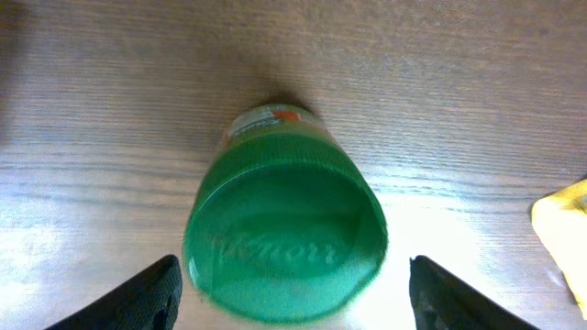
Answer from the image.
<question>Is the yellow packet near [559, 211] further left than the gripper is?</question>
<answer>no</answer>
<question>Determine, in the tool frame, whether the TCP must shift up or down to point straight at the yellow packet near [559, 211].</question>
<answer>down</answer>
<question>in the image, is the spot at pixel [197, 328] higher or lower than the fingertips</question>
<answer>lower</answer>
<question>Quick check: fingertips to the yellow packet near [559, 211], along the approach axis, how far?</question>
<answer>approx. 99mm</answer>
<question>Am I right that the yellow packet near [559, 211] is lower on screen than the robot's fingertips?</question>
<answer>no</answer>
